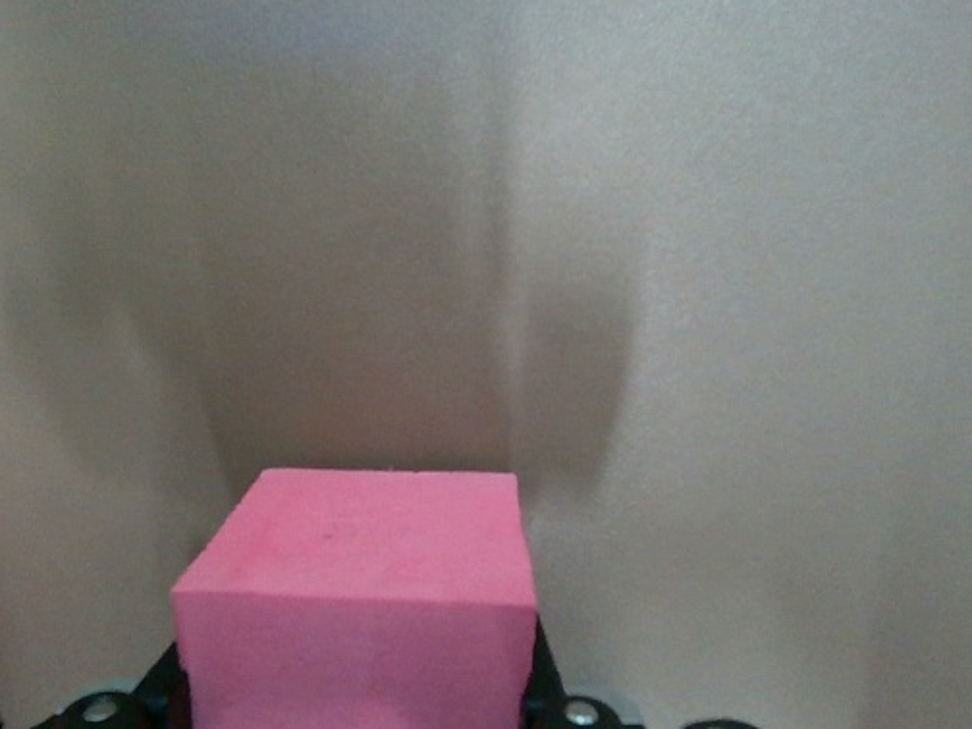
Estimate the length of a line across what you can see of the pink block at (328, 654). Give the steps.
Real size ≈ 5.7 cm
Endpoints: (182, 654), (531, 654)
Size in the image = 531 − 182 = 349 px
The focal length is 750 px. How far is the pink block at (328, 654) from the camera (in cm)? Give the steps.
Distance from the camera = focal length × real size ÷ size in the image = 750 × 5.7 ÷ 349 = 12.2 cm
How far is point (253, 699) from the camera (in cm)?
12.3
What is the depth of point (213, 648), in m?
0.122
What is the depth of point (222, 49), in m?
0.162
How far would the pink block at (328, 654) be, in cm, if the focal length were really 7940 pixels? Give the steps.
Distance from the camera = focal length × real size ÷ size in the image = 7940 × 5.7 ÷ 349 = 129.7 cm
